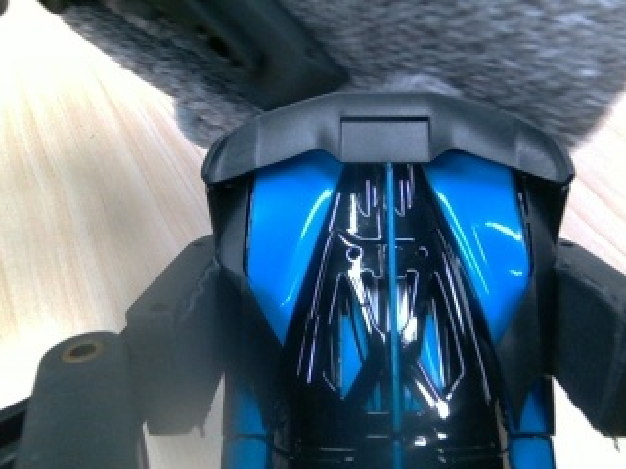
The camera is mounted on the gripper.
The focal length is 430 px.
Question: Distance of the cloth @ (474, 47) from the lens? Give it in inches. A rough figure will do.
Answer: 3 inches

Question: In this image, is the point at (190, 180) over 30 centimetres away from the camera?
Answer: No

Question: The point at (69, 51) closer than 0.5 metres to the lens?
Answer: Yes

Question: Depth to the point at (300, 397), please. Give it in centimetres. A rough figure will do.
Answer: 8 centimetres

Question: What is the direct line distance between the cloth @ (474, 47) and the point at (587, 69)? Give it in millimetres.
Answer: 24 millimetres

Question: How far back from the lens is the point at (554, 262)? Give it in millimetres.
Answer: 75 millimetres

